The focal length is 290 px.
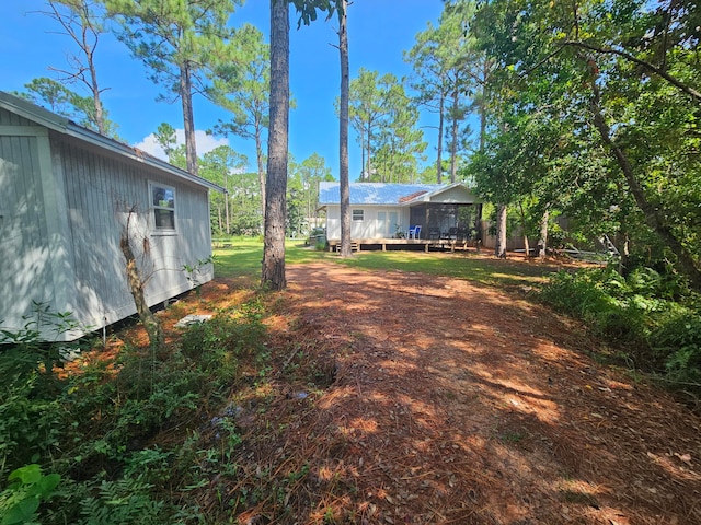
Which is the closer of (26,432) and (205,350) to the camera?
(26,432)

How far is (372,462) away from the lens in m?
1.90

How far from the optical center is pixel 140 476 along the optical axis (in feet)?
5.90

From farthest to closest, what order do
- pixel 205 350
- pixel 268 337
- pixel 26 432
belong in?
pixel 268 337 > pixel 205 350 > pixel 26 432

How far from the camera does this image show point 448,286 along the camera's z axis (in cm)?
695

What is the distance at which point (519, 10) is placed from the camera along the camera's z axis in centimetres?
473

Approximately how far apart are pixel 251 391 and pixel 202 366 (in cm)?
71

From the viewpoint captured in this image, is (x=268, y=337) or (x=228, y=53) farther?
(x=228, y=53)

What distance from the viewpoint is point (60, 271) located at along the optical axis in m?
3.64

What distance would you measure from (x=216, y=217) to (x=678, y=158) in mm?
37604

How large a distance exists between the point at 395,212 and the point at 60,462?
17.5 meters

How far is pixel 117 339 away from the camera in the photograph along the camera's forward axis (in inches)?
160

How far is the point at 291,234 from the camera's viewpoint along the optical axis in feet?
109

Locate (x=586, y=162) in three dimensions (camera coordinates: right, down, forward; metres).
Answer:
(4.88, -2.07, 6.04)

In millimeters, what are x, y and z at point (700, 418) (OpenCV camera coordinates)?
(2854, 1273, 2383)

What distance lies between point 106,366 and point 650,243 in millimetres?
8165

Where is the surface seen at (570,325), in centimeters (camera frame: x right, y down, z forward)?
(334, 96, 445)

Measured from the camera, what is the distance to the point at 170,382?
9.29 ft

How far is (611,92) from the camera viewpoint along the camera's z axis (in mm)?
4453

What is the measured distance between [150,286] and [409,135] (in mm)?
27888

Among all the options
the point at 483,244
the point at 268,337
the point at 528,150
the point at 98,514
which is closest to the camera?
the point at 98,514

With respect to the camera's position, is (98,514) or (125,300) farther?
(125,300)

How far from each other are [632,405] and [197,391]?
3.97 metres
